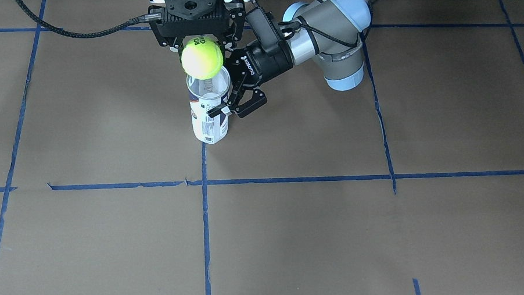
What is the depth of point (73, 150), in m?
0.85
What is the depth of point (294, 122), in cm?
90.1
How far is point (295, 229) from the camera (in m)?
0.80
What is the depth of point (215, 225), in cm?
80.1
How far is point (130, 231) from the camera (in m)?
0.79
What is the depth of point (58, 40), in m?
0.96
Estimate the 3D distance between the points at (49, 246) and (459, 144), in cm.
88.9
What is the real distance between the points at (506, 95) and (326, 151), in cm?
47.8
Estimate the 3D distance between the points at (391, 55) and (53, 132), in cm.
81.0
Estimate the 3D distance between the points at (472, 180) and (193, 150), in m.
0.61
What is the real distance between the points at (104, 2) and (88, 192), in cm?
49.5
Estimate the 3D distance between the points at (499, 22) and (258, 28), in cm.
79.4
